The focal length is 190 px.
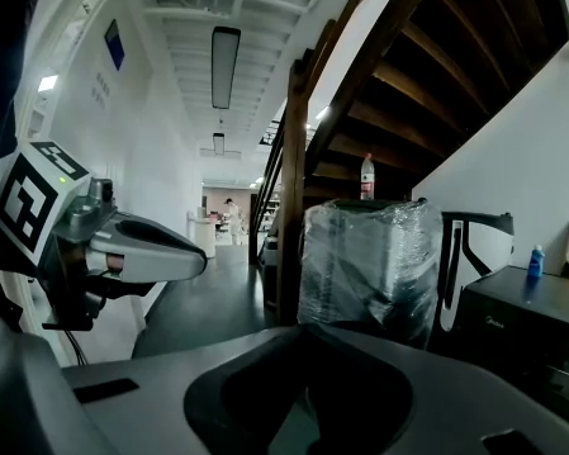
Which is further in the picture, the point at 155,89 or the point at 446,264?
the point at 155,89

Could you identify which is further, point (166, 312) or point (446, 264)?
point (166, 312)

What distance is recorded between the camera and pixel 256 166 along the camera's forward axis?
186.97 inches

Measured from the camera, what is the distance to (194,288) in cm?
231.0

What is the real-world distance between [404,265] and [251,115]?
2.973m

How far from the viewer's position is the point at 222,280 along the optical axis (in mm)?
2649

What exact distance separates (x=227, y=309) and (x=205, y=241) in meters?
2.044

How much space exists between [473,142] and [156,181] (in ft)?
9.893

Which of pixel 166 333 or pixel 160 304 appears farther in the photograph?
pixel 160 304

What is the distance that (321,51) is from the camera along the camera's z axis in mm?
1020

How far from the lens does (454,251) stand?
0.978 m

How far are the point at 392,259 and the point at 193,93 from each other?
9.468 ft

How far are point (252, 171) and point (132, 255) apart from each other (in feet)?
16.372

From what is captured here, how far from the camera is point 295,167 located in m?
1.441

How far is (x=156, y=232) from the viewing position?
7.78 inches

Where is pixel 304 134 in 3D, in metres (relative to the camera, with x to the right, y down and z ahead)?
(0.151, -0.731, 1.422)

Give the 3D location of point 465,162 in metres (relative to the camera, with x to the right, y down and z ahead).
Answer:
(1.582, -0.585, 1.225)

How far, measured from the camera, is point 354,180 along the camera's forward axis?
5.158 ft

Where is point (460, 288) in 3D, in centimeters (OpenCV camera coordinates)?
(112.8, 39.7, 91.5)

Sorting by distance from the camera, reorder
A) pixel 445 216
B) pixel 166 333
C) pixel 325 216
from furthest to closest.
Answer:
pixel 166 333
pixel 445 216
pixel 325 216

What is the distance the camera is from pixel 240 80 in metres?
1.942

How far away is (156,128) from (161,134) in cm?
16.2

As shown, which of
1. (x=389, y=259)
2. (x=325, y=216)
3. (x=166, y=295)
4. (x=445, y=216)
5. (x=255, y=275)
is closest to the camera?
(x=389, y=259)
